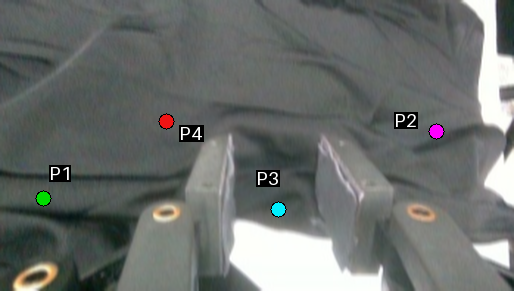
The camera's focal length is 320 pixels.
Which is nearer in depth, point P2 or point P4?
Point P4

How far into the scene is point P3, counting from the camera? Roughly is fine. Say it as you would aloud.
Twelve centimetres

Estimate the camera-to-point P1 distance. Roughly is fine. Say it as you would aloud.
Nine centimetres

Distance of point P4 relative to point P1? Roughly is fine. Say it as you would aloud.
Five centimetres

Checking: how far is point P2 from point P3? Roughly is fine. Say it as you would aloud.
Ten centimetres

